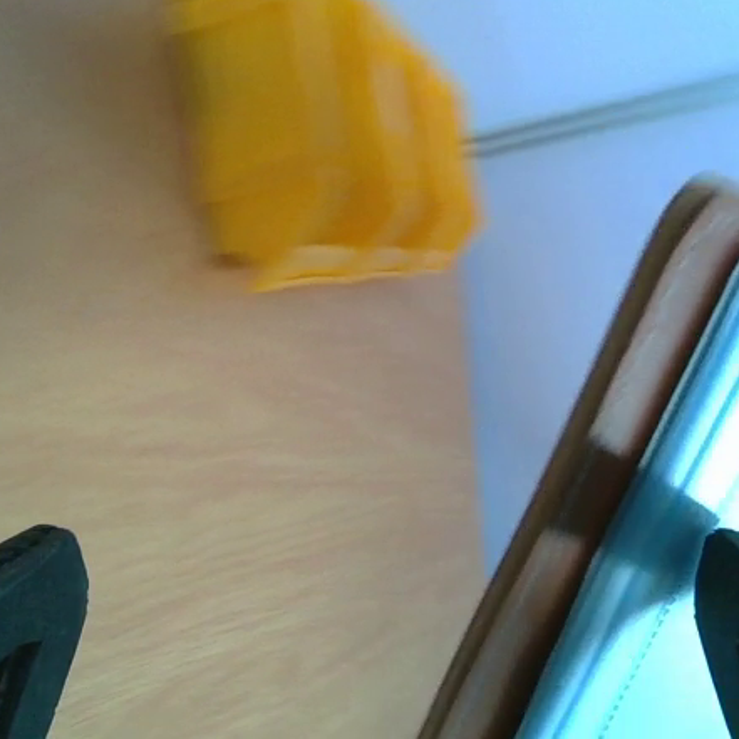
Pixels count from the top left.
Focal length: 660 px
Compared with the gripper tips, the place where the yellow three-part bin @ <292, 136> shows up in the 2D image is higher.
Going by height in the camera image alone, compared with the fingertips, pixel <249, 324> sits higher.
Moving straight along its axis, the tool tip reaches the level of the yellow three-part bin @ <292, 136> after 10.1 inches.
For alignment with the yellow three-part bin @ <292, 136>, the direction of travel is left.
